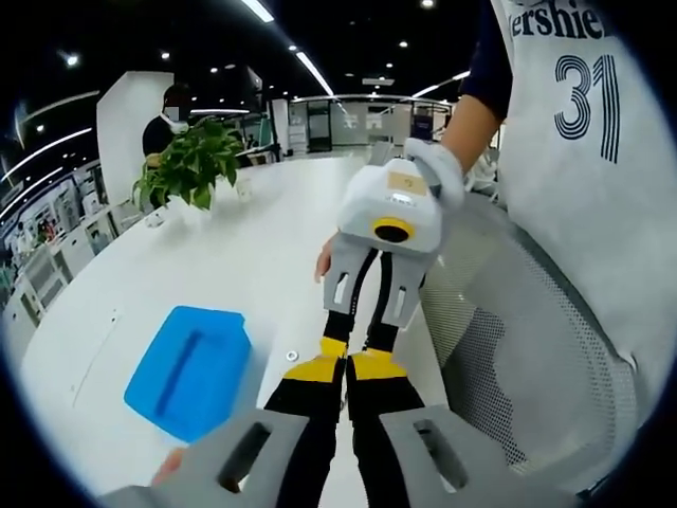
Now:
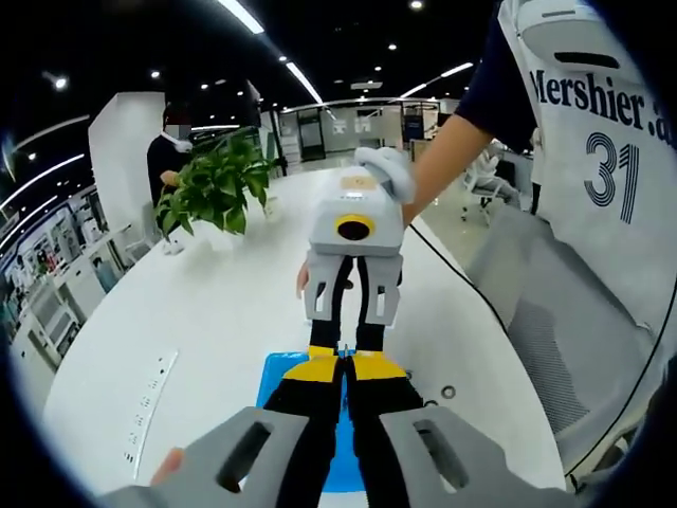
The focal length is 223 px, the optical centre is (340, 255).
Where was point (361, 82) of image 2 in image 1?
[372, 77]
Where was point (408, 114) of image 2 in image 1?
[419, 114]
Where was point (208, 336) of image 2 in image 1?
[153, 294]
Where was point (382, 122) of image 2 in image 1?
[392, 120]
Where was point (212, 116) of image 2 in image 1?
[221, 100]
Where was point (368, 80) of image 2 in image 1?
[380, 77]
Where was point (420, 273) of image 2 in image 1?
hidden
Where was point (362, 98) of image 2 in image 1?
[373, 94]
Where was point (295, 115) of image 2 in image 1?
[305, 106]
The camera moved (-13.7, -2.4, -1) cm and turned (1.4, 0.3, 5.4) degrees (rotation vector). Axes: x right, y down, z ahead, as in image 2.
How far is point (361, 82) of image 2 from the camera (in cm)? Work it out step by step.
In image 1: (372, 77)
Lens distortion: too large to triangulate
Depth ~ 415.6 cm
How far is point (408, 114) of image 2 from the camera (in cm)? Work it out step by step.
In image 1: (419, 114)
Lens distortion: too large to triangulate
Depth ~ 497.2 cm
